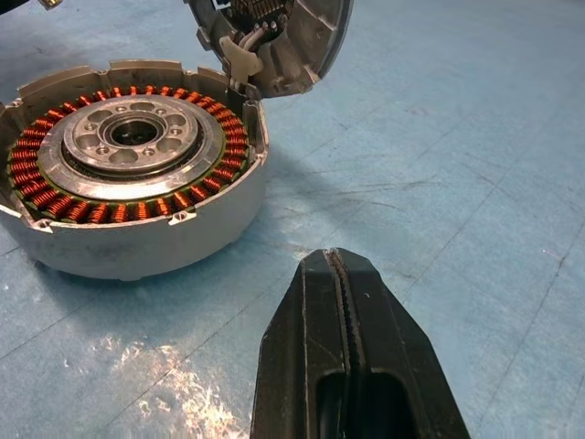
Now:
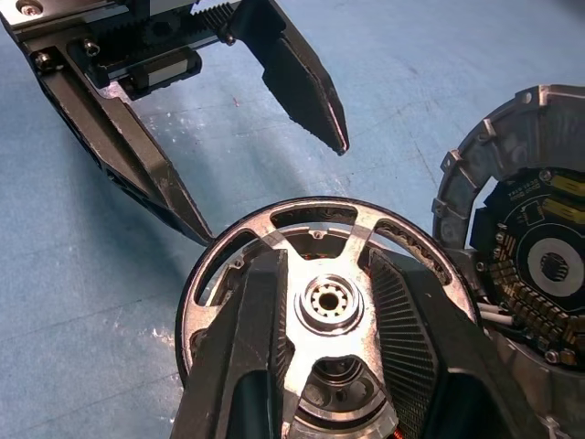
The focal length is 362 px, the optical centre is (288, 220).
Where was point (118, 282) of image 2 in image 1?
out of view
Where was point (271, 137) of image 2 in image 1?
[79, 59]
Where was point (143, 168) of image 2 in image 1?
out of view
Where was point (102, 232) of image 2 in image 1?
out of view
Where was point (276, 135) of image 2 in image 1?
[84, 57]
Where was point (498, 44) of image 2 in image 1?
out of view
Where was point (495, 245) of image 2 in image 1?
out of view
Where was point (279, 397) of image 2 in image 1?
on the gripper
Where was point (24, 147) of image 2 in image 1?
out of view
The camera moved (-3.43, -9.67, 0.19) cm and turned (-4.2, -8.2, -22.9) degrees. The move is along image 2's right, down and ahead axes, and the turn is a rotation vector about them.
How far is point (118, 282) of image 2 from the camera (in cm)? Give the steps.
Match in image 1: out of view, so can't triangulate
Depth ≈ 15.0 cm
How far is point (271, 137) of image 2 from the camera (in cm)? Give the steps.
Match in image 1: (79, 59)
Lens distortion: small
Corrected for the turn = (79, 59) rotated by (4.2, 8.2, 22.9) degrees = (216, -22)
Parallax in y = -22 - 137 = -159 px
Pixels from centre = -22 - 220 = -242 px
Depth = (focal length × move down - pixels from centre × move ahead) / parallax = (362 × (-9.67) - (-242) × 0.19) / (-159) = (-3500.54 - (-45.98)) / (-159) = -3454.56 / (-159) = 21.7 cm
